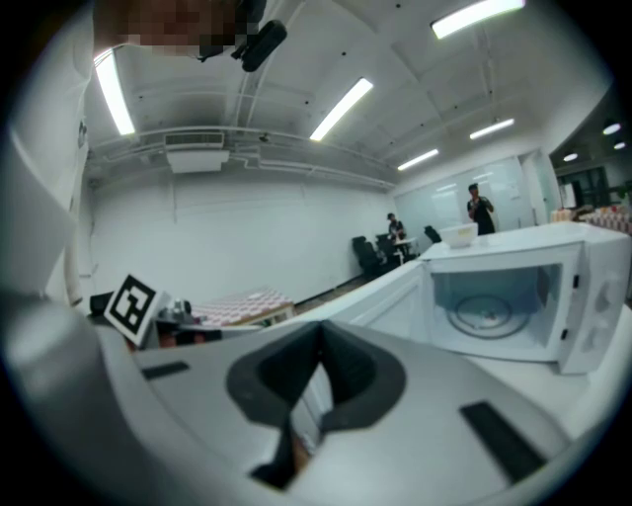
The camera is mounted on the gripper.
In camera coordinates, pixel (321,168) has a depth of 3.11 m.
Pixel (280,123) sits 2.53 m from the camera.
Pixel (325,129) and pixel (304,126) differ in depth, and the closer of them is pixel (325,129).
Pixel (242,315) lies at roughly 0.94 m from the camera.
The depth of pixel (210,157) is 1.91 m.
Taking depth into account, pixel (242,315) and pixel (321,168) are 3.21 m apart.
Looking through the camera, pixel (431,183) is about 4.18 m away.
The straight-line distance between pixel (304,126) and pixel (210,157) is 2.07 m.
